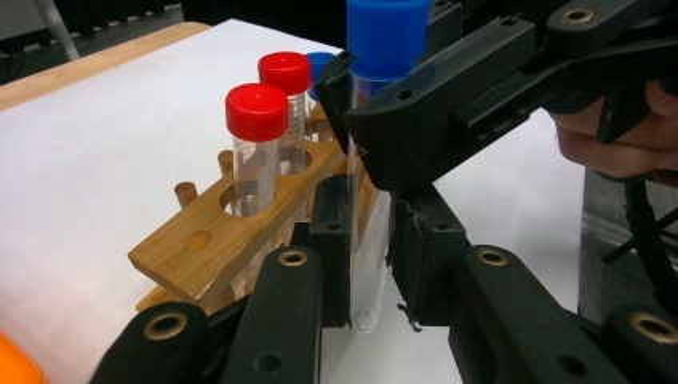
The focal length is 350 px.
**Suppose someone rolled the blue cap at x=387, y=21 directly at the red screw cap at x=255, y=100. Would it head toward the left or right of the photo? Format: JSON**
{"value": "left"}

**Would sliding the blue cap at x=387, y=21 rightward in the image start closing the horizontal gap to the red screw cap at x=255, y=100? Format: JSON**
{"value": "no"}

